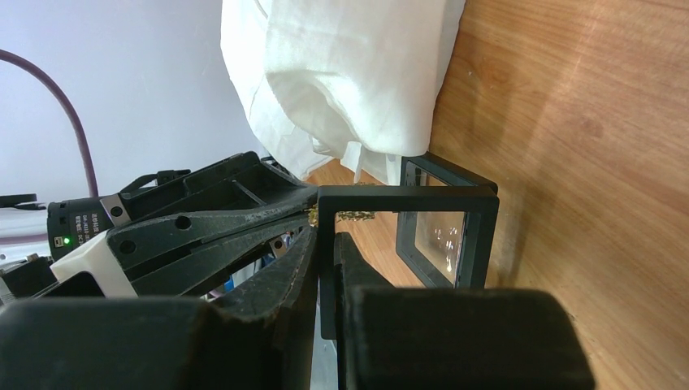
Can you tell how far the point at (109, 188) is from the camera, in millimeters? 815 millimeters
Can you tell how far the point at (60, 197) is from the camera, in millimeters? 788 millimeters
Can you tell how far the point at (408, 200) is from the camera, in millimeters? 130 millimeters
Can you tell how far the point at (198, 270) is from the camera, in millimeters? 197 millimeters
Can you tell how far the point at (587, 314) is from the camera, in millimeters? 125 millimeters
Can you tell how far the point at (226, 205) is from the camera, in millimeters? 222 millimeters
